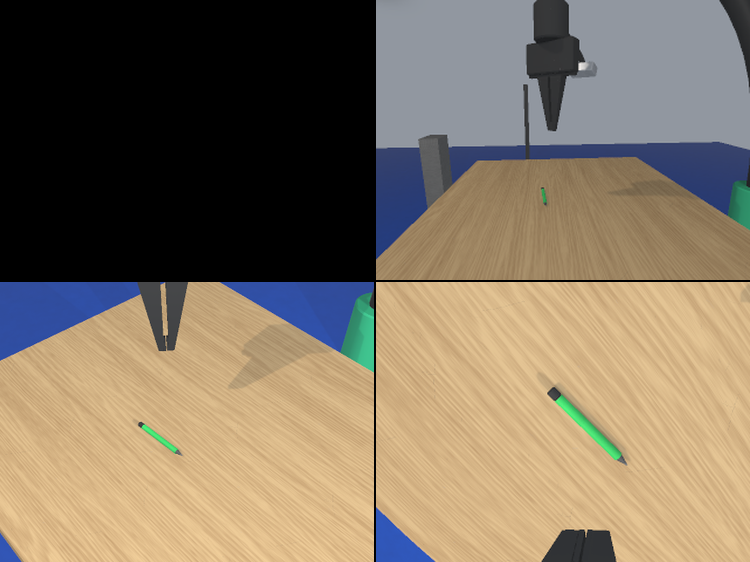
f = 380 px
> I'm checking: the pen seen at (x=585, y=424) further than 160 mm from the camera? Yes or no?
Yes
> How much distance separates the camera from pixel (x=684, y=466)?
Around 302 mm
> Depth reading at pixel (x=496, y=534)?
Around 360 mm
> Taking depth into account, what's the distance between the pen seen at (x=585, y=424) and pixel (x=579, y=282)?
Around 108 mm
> depth from camera for pixel (x=479, y=288)
Around 276 mm
> Next, the distance between pixel (x=496, y=534) and pixel (x=684, y=466).
Around 193 mm
> Where along the depth axis is pixel (x=652, y=521), counting from the camera?
Around 327 mm
> Which is farther from the spot the photo was taken from, pixel (x=609, y=528) or pixel (x=579, y=282)?
Pixel (x=609, y=528)
